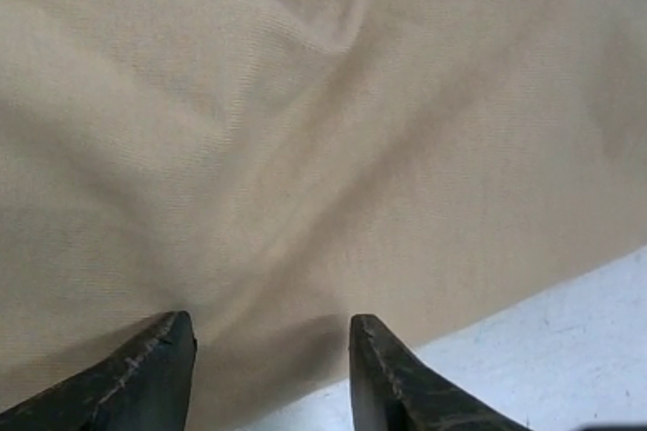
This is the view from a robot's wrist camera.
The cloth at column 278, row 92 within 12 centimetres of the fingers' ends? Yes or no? Yes.
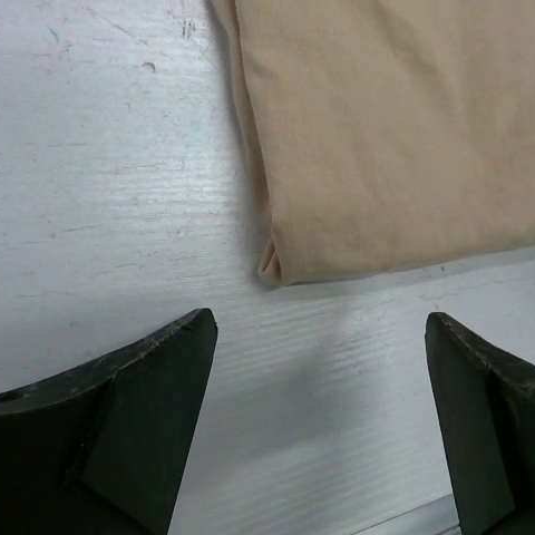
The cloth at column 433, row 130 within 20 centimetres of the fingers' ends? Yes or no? Yes.
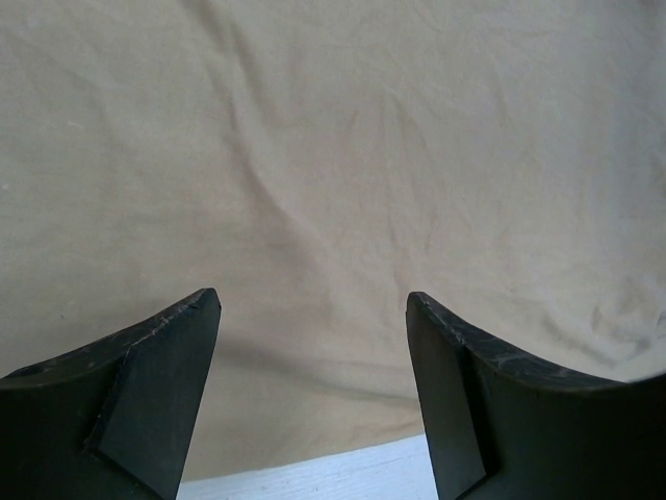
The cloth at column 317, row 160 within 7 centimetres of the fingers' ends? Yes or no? No.
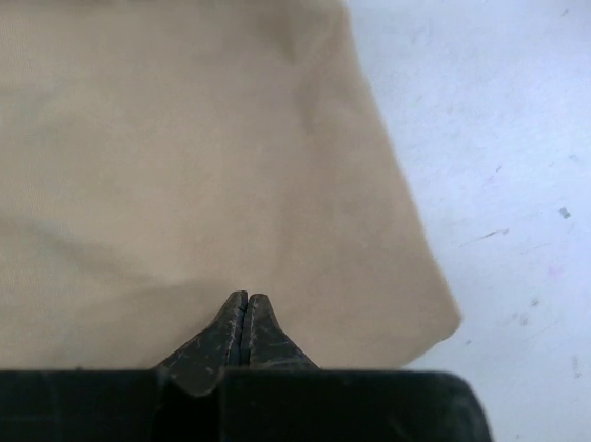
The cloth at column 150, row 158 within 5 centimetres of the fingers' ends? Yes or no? No.
